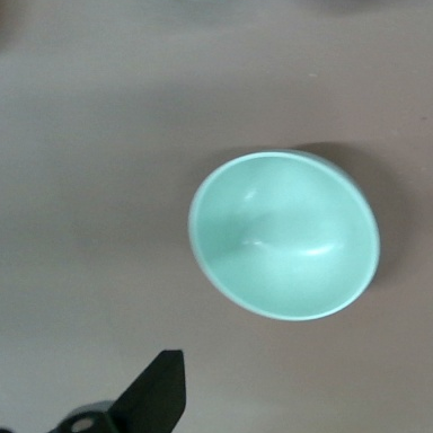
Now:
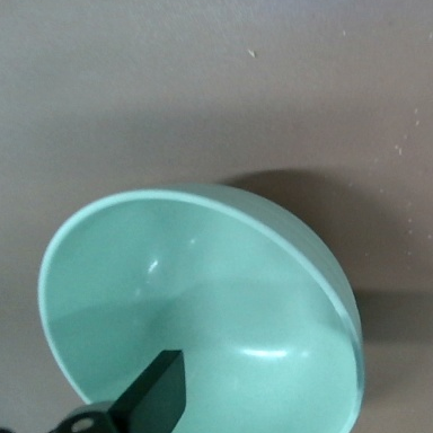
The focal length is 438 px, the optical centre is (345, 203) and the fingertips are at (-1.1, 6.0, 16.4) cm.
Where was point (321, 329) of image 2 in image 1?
[350, 232]
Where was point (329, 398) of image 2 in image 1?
[356, 267]
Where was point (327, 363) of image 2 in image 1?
[354, 250]
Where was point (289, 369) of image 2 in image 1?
[328, 256]
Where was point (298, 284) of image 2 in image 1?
[339, 205]
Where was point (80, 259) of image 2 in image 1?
[214, 192]
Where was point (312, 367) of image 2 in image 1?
[344, 253]
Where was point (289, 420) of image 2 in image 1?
[326, 285]
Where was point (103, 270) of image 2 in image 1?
[221, 199]
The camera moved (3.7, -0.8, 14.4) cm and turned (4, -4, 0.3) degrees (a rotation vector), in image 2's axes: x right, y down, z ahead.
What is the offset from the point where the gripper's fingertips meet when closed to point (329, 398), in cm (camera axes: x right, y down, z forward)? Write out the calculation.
In image 1: (356, 267)
Lens distortion: small
Corrected for the turn = (356, 267) rotated by (-4, 4, -0.3) degrees = (387, 299)
Shift in y = 299 - 398 = -99 px
Pixels from centre = 299 - 203 = 96 px
Depth = (focal length · move down - pixels from centre · move ahead) / shift = (438 · (-0.8) - 96 · 14.4) / (-99) = (-350.4 - 1382.4) / (-99) = -1732.8 / (-99) = 17.5 cm
Right of the camera = (x - centre x) · depth / focal length = (329 - 345) · 17.5 / 438 = -0.6 cm
Down from the camera = (y - centre y) · depth / focal length = (398 - 203) · 17.5 / 438 = 7.8 cm
From the fingertips = (right, down, depth) - fingertips = (-0.6, 7.8, 17.5) - (-1.1, 6.0, 16.4) = (0.5, 1.8, 1.1) cm
Between the fingers? no
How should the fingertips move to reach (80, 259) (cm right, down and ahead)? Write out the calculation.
In image 1: (214, 192)
Lens distortion: small
Corrected for the turn = (214, 192) rotated by (-4, 4, -0.3) degrees = (247, 223)
Shift in x = 247 - 80 = 167 px
Pixels from centre = 247 - 345 = -98 px
Depth = (focal length · move right - pixels from centre · move ahead) / shift = (438 · 3.7 - (-98) · 14.4) / 167 = (1620.6 - (-1411.2)) / 167 = 3031.8 / 167 = 18.2 cm
Right of the camera ≈ -11.2 cm
Down from the camera ≈ 2.4 cm
From the fingertips = (right, down, depth) - fingertips = (-11.2, 2.4, 18.2) - (-1.1, 6.0, 16.4) = (-10.1, -3.6, 1.8) cm
Between the fingers? no
